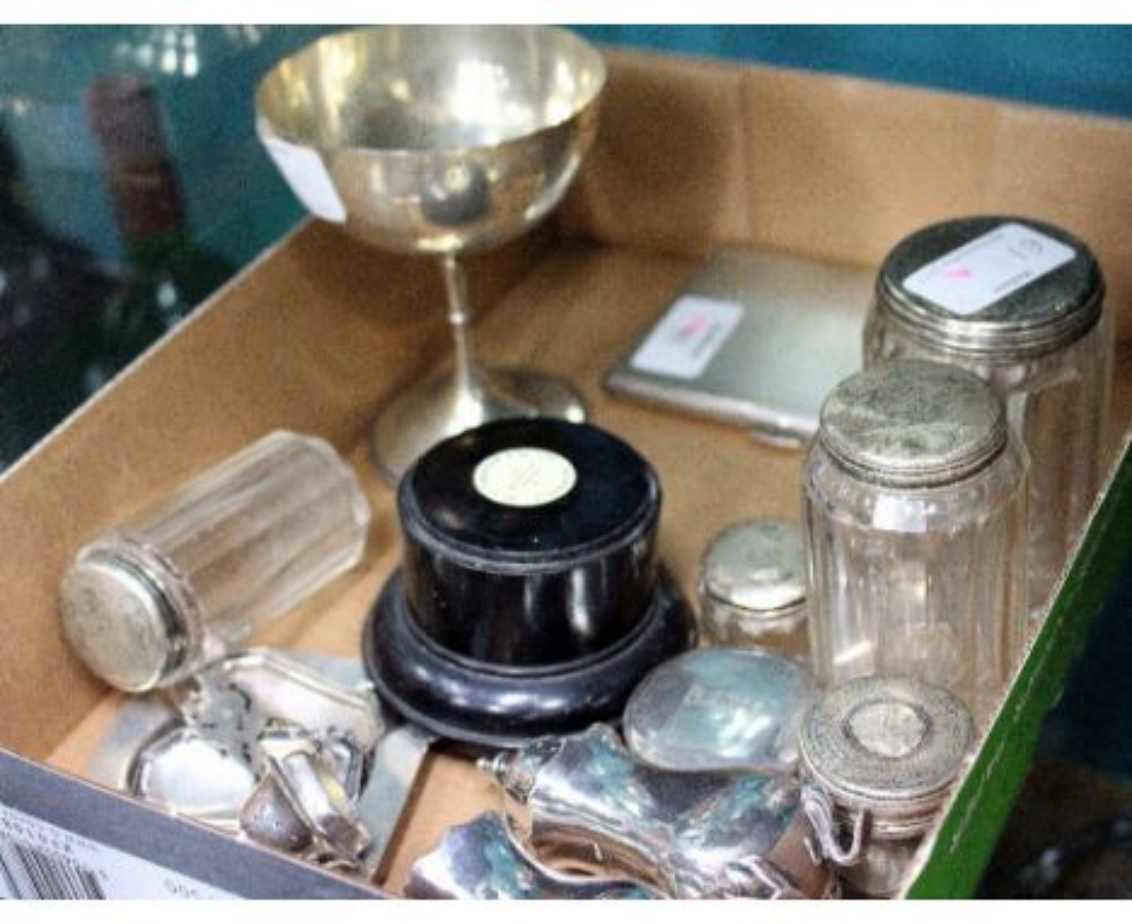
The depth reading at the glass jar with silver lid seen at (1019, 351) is twenty-seven inches.
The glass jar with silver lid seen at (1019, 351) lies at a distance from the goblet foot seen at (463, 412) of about eight inches.
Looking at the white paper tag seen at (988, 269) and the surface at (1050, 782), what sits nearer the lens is the white paper tag seen at (988, 269).
